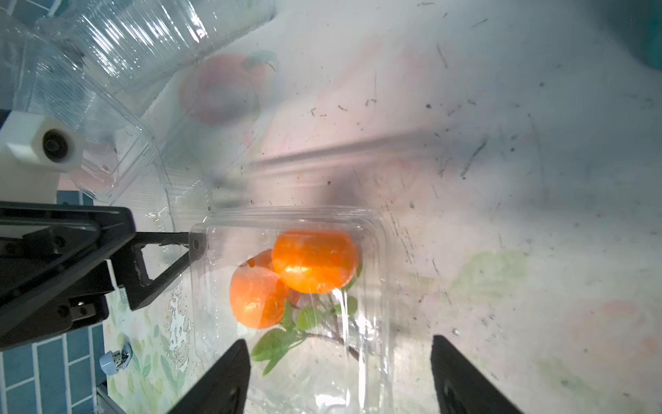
Prompt: How far should you strafe to line up with the orange near [313, 256], in meters? Use a full sentence.
Response: The left/right displacement of the orange near [313, 256] relative to the tool tip is 0.015 m to the left.

Prompt: Distance from the jaw tips to the orange near [313, 256] along the approach axis, in meters? Use a full sentence.
Response: Moving straight along its axis, the tool tip reaches the level of the orange near [313, 256] after 0.070 m.

Prompt: Tell me whether the jaws would still fall short of the container near [327, 338] once pushed 0.2 m along their axis. Answer yes or no.
Response: no

Prompt: How far do I need to slide sideways to line up with the container near [327, 338], in meters? Use a full sentence.
Response: The lateral move that lines the hand up with the container near [327, 338] is 0.007 m to the left.

